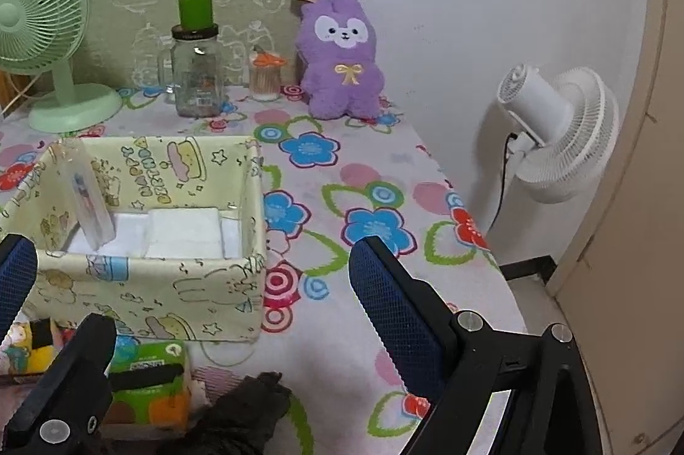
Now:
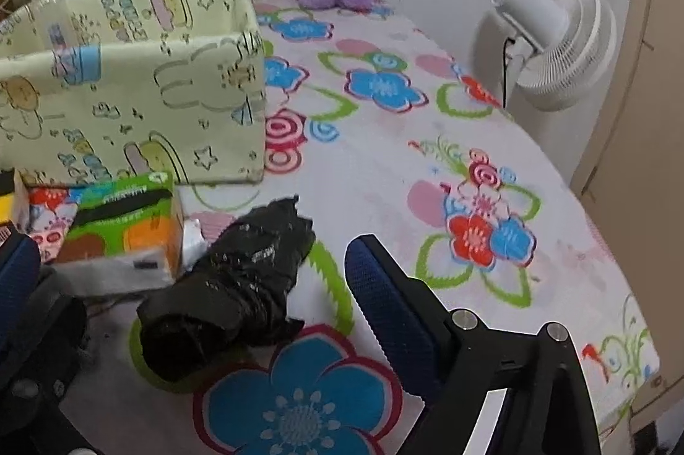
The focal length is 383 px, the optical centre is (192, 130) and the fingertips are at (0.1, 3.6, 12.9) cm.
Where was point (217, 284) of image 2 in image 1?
out of view
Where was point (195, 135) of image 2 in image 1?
[204, 316]
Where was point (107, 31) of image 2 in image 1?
[127, 177]
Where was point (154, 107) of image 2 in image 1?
[172, 301]
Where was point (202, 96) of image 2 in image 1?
[212, 297]
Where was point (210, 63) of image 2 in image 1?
[220, 280]
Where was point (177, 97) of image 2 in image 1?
[191, 297]
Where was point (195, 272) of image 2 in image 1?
[199, 442]
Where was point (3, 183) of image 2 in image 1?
[42, 334]
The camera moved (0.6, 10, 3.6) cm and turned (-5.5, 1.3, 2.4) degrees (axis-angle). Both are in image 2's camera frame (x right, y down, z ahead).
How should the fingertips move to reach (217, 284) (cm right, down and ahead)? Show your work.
Same point in image 1: out of view, so can't triangulate
Estimated depth: about 12.7 cm
Right of the camera: about 0.9 cm
Down from the camera: about 5.4 cm
Offset = (right, down, depth) - fingertips = (0.9, 5.4, 12.7) - (0.1, 3.6, 12.9) = (0.8, 1.8, -0.2) cm
If I closed now, would that point be between the fingertips? maybe
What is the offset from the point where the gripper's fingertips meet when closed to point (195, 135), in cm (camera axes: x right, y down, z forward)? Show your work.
Same point in image 1: (204, 316)
Lens distortion: too large to triangulate
Estimated depth: about 21.3 cm
Right of the camera = (x - centre x) * depth / focal length = (195 - 192) * 21.3 / 383 = 0.2 cm
Down from the camera = (y - centre y) * depth / focal length = (135 - 130) * 21.3 / 383 = 0.3 cm
Offset = (right, down, depth) - fingertips = (0.2, 0.3, 21.3) - (0.1, 3.6, 12.9) = (0.1, -3.3, 8.4) cm
If I closed now, would that point be between the fingertips? no
